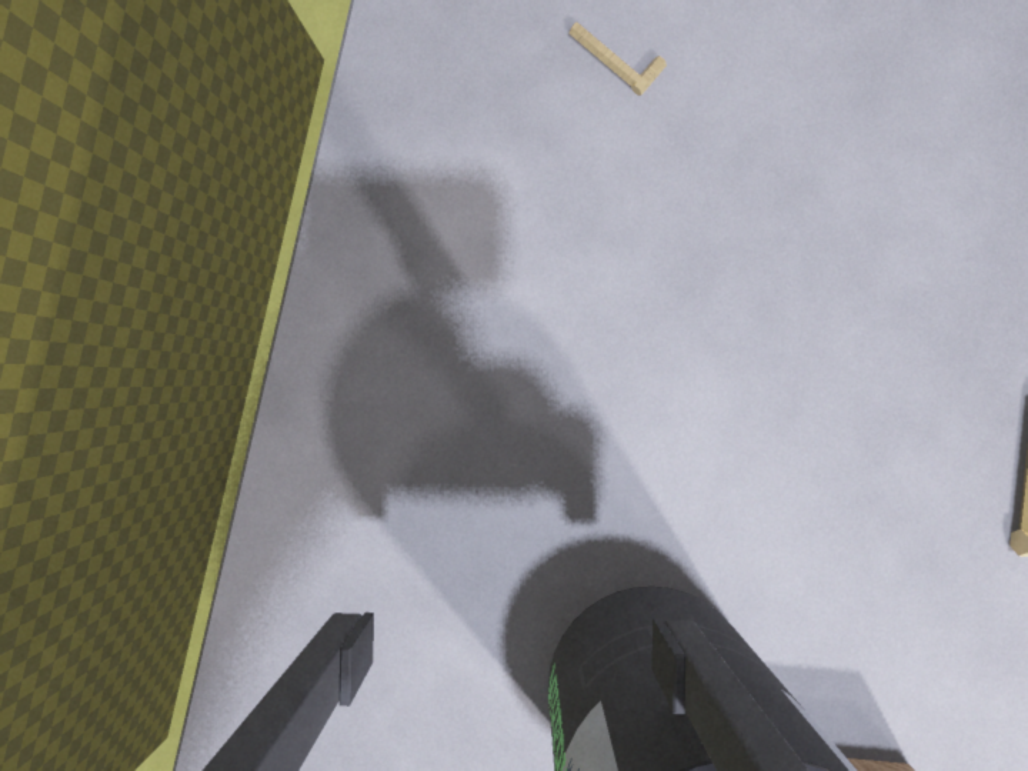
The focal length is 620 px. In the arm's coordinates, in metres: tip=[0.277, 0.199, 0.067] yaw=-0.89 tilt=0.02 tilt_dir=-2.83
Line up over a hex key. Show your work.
Hex key: at (617, 63)
Where the gripper would land: (516, 544)
Offset right in the picture: about 0.032 m
Offset up in the picture: about 0.173 m
Picture right, in the arm's axes = (cos(yaw), sin(yaw)) = (cos(-0.89), sin(-0.89)) = (0.629, -0.777)
Picture up, in the arm's axes = (-sin(yaw), cos(yaw)) = (0.777, 0.629)
Move = offset right * picture right + offset up * picture up = 0.032 * (0.629, -0.777) + 0.173 * (0.777, 0.629) = (0.155, 0.084) m
Goal = tip + move = (0.277, 0.199) + (0.155, 0.084) = (0.432, 0.283) m
Distance to move = sqrt(0.155^2 + 0.084^2) = 0.176 m
Lined up before moving (within 0.02 m)? 0.176 >= 0.02, so no
